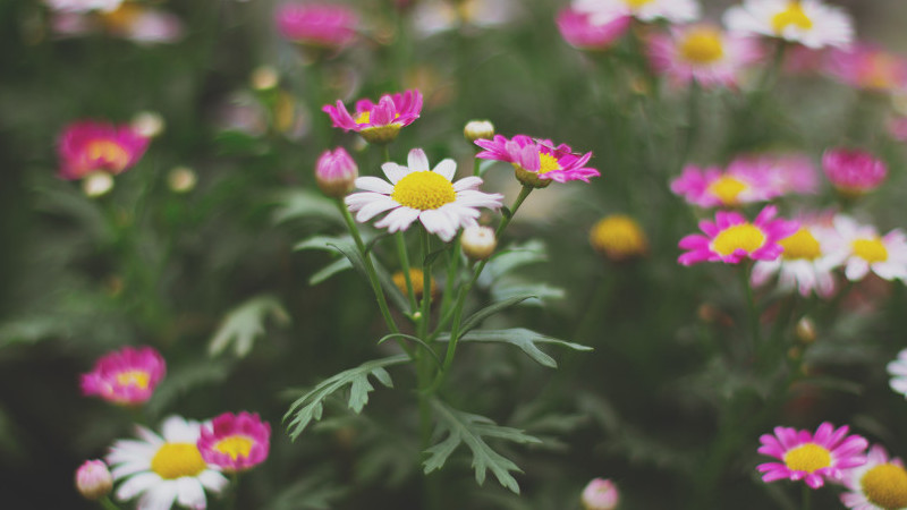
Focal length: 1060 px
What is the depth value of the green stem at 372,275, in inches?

10 inches

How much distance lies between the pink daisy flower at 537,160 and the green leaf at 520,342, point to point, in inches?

2 inches

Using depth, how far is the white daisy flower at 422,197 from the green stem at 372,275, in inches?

1 inch

